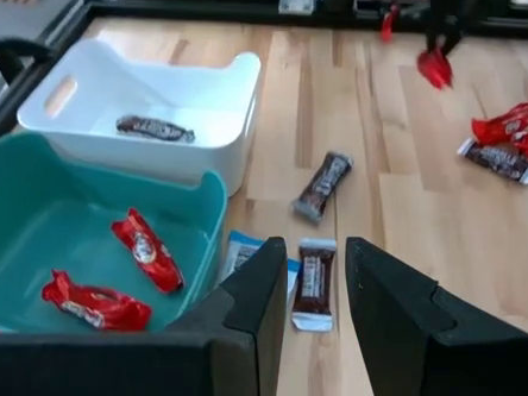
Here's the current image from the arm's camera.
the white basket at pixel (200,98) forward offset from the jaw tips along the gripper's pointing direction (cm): 34
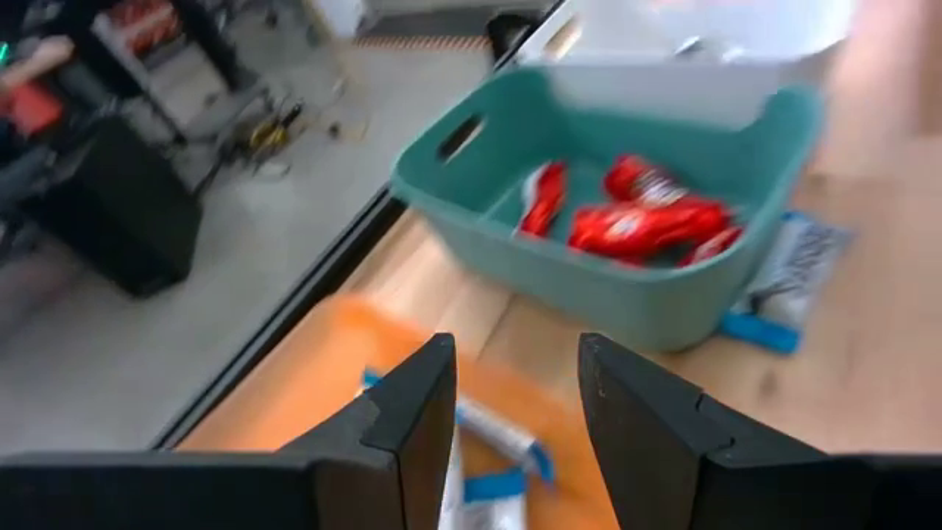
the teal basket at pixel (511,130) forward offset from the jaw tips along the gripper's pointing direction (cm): 26
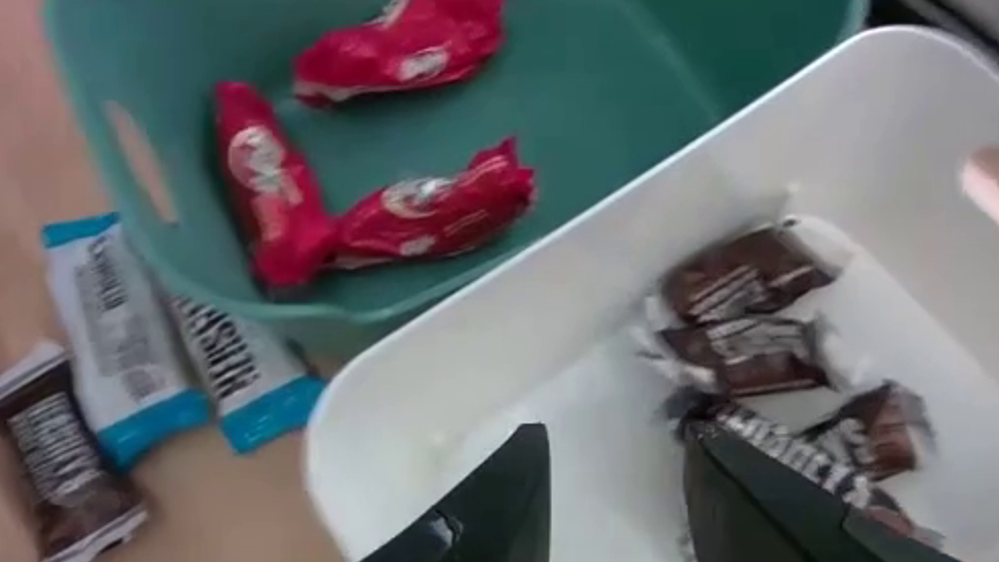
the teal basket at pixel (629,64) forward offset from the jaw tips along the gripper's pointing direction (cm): 19
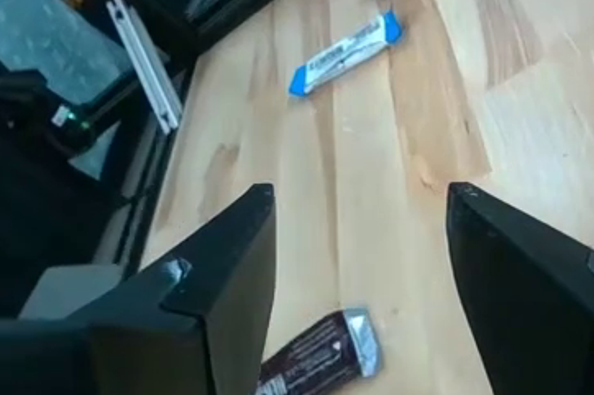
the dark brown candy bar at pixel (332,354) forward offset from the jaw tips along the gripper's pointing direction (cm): 8
